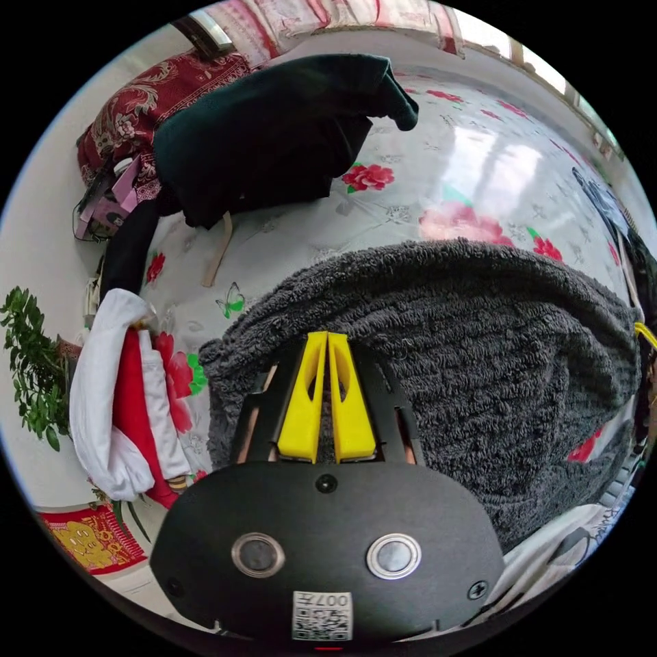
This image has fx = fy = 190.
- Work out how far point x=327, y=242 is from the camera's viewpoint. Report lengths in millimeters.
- approximately 288 millimeters
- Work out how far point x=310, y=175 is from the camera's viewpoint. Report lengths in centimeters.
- approximately 25.6 centimeters
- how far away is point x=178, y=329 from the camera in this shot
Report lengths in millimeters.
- approximately 328 millimeters
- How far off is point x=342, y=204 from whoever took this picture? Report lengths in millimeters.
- approximately 296 millimeters
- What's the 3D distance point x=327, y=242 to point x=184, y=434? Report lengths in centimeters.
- approximately 46.3 centimeters
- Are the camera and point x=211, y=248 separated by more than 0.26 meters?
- yes
